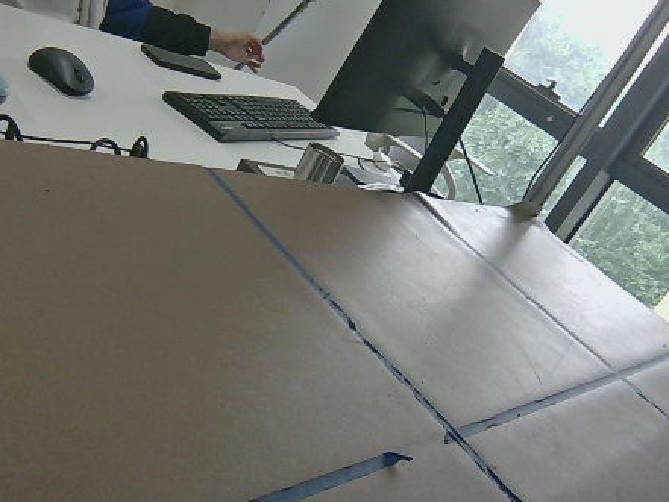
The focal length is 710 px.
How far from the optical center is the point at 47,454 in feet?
1.178

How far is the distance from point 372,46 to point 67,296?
680mm

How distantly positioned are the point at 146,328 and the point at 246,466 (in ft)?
0.416

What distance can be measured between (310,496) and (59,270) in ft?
0.765

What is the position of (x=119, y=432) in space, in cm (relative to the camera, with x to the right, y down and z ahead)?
(-12.1, 10.2, 39.5)

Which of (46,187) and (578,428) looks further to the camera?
(578,428)

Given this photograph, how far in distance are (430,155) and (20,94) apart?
65.6 centimetres

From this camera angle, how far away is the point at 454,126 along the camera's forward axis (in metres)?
1.217

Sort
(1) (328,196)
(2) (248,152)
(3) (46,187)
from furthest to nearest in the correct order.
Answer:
(2) (248,152)
(1) (328,196)
(3) (46,187)

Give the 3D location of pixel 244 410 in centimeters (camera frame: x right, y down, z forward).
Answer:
(-5.9, 10.6, 46.6)

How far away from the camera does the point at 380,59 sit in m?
1.060

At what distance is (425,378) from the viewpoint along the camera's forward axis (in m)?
0.623

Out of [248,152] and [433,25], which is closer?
[433,25]

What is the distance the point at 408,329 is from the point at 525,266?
0.456 m

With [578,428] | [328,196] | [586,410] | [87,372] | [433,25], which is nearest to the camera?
[87,372]

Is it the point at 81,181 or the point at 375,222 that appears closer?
the point at 81,181

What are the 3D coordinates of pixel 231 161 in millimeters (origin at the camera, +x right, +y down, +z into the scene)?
(-165, -143, 1136)

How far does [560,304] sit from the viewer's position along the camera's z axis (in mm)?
1008

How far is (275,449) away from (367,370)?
155 millimetres

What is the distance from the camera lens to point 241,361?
1.674 ft

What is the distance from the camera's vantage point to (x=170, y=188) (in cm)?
69.3

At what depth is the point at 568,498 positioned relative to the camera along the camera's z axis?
0.570 m

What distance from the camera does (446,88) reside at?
1.268m
